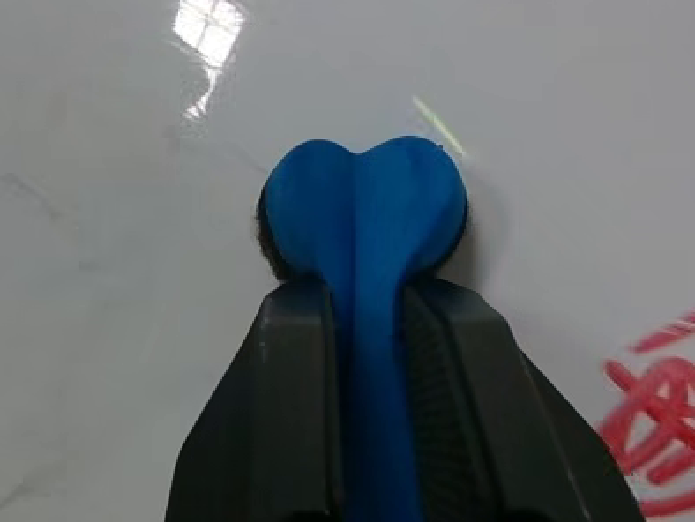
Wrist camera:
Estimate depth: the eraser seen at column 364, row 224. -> 10.0 cm
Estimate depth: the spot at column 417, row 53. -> 11.3 cm
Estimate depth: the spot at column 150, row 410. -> 12.5 cm
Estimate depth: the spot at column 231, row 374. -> 7.3 cm
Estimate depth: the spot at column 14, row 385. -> 13.0 cm
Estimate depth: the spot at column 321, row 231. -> 9.7 cm
